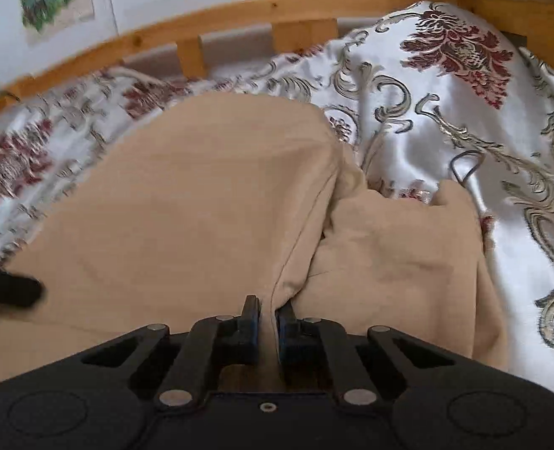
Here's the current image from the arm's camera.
How much farther into the scene does the spot at pixel [273, 14] lie than the spot at pixel [487, 25]? Use inches. Answer in a sentence.
Answer:
The camera's distance to the spot at pixel [273, 14] is greater than its distance to the spot at pixel [487, 25] by 7.0 in.
How much farther into the scene does the spot at pixel [416, 183] lie than the spot at pixel [98, 360]? Use inches. Answer in a sentence.
Answer:
The camera's distance to the spot at pixel [416, 183] is greater than its distance to the spot at pixel [98, 360] by 5.6 in.
How much farther into the scene does the spot at pixel [377, 174] lie than the spot at pixel [408, 288]? Use inches. Answer in a sentence.
Answer:
The camera's distance to the spot at pixel [377, 174] is greater than its distance to the spot at pixel [408, 288] by 5.1 in.
Report the point-to-point distance between the spot at pixel [238, 11] and the spot at pixel [377, 174]. Use inches. Answer in a sentence.
Answer:
The 3D distance between the spot at pixel [238, 11] and the spot at pixel [377, 174] comes to 17.8 in.
What is the depth value of the spot at pixel [238, 11]? Use inches. Answer in a sentence.
Answer:
The distance from the camera to the spot at pixel [238, 11] is 19.1 in.
